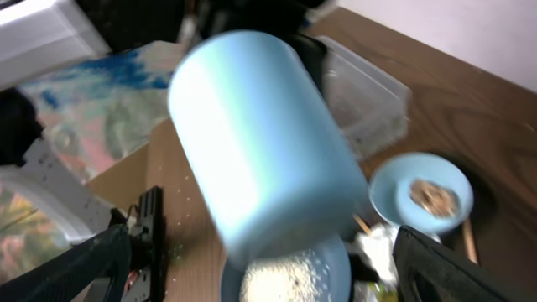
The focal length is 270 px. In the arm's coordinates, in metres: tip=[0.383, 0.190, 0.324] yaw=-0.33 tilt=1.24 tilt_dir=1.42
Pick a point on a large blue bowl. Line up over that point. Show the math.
Large blue bowl: pixel (411, 167)
Where the gripper would land: (265, 249)
Offset right in the image ≈ 0.091 m
Offset up in the image ≈ 0.222 m
Image right, in the arm's axes = (cos(yaw), sin(yaw)) = (cos(-0.33), sin(-0.33)) = (0.946, -0.324)
Image up, in the arm's axes = (-sin(yaw), cos(yaw)) = (0.324, 0.946)
Move = offset right × image right + offset up × image up = 0.091 × (0.946, -0.324) + 0.222 × (0.324, 0.946) = (0.158, 0.181) m
Target = tip + move = (0.383, 0.190) + (0.158, 0.181) = (0.541, 0.371) m
Length of the move = √(0.158² + 0.181²) = 0.240 m
Lined up already (within 0.02 m)? 0.240 ≥ 0.02, so no
